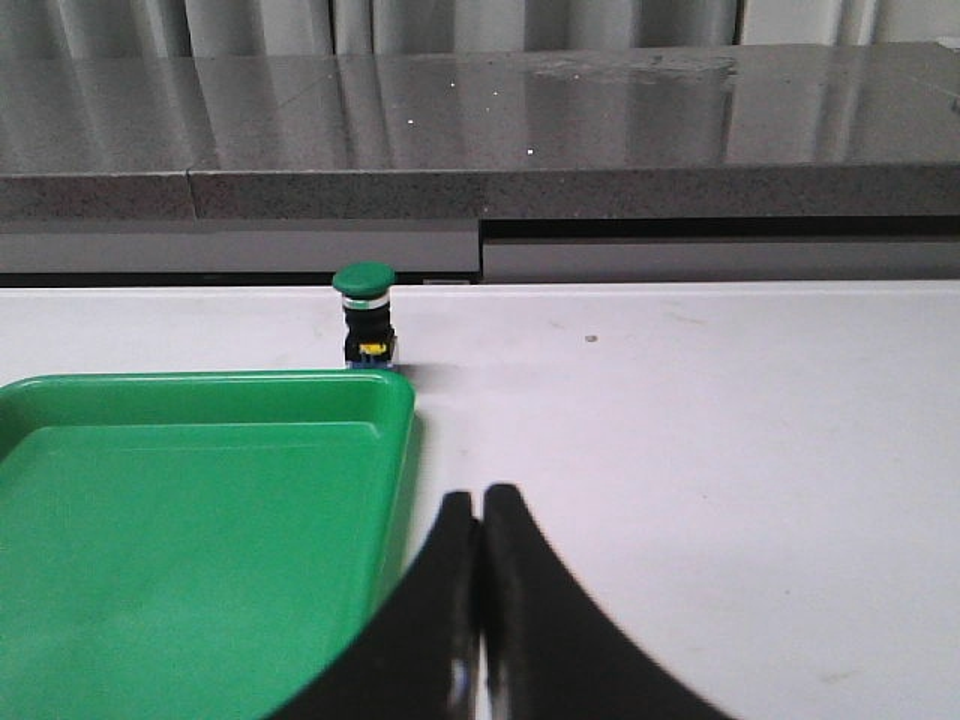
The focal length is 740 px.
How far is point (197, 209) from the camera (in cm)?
58.4
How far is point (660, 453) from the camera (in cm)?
41.0
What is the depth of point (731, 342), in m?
0.511
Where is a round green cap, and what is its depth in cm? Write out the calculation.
Location: (362, 281)
Edge pixels: (333, 280), (395, 280)
Span in pixels = 395 - 333 = 62 px
Actual span: about 3.6 cm
Depth = focal length * actual span / span in pixels = 740 * 3.6 / 62 = 43.0 cm
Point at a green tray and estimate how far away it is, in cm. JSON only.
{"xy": [195, 521], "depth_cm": 37.3}
